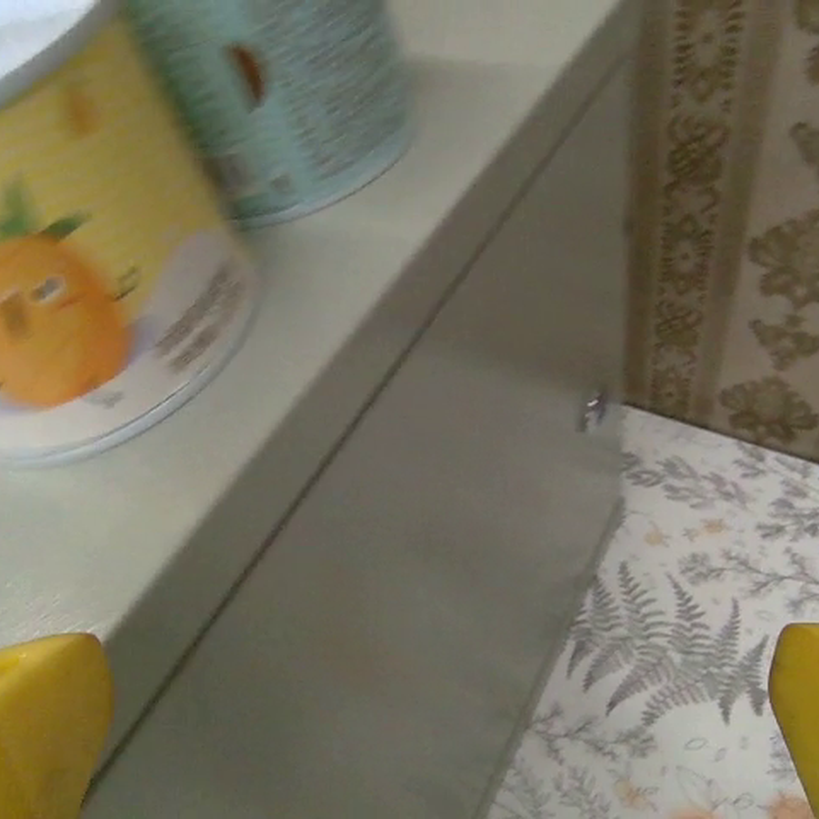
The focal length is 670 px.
(1) Going left to right through the image, is the teal can seen at 292,94 the first of the yellow can seen at 45,256 and the teal can seen at 292,94 you would count?
Solution: no
(2) A point further along the ray from the yellow can seen at 45,256 past the teal can seen at 292,94 lies on which side of the teal can seen at 292,94, right or left?
Solution: right
